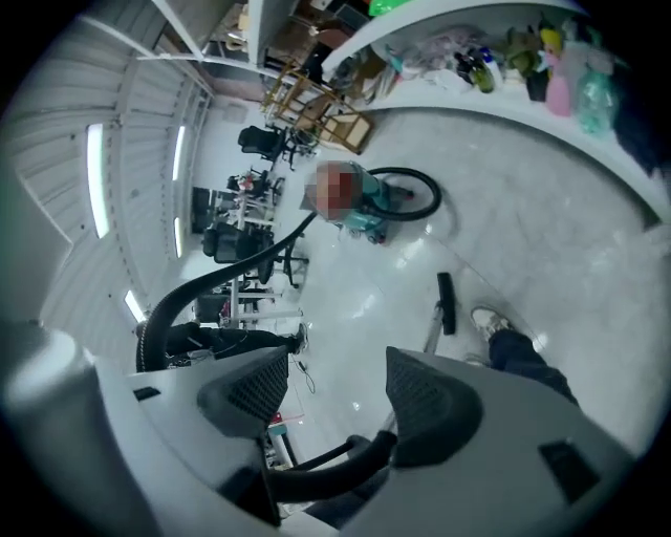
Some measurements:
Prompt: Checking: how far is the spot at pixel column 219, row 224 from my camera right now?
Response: Roughly 61.7 inches

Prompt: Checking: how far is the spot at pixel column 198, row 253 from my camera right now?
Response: Roughly 164.6 inches

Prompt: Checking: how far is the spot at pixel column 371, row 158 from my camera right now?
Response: Roughly 39.2 inches

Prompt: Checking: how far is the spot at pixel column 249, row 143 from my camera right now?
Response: Roughly 84.5 inches

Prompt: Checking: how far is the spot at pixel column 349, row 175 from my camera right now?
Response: Roughly 24.3 inches

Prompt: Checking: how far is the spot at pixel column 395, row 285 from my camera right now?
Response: Roughly 31.7 inches

